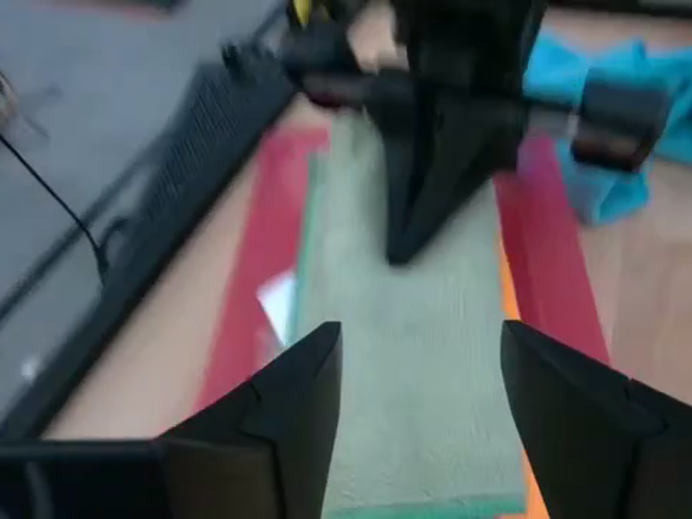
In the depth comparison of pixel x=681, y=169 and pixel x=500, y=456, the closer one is pixel x=500, y=456.
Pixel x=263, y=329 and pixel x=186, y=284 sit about 11.4 cm from each other.
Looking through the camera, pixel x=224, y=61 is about 103.4 cm away.
